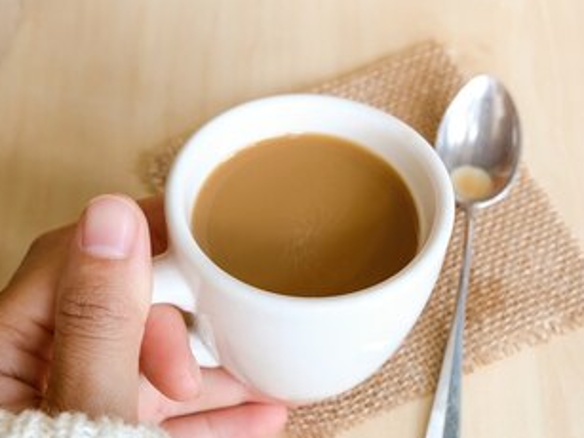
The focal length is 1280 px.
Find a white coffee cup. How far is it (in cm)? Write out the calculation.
Pixel: (282, 320)
Opposite edges: (255, 389), (354, 103)
Apparent size = √((354 - 255)² + (389 - 103)²) = 303 px
Actual size ≈ 7.8 cm
Distance from the camera = focal length × actual size / apparent size = 1280 × 7.8 / 303 = 33.0 cm
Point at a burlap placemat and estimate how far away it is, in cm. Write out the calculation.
Pixel: (503, 259)
Opposite edges: (396, 54), (480, 362)
Apparent size = √((480 - 396)² + (362 - 54)²) = 319 px
Actual size ≈ 9.9 cm
Distance from the camera = focal length × actual size / apparent size = 1280 × 9.9 / 319 = 39.7 cm
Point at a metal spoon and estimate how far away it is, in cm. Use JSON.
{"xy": [478, 189], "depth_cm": 41.1}
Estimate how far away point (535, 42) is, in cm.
44.4
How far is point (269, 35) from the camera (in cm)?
44.8
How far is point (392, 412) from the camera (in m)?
0.381
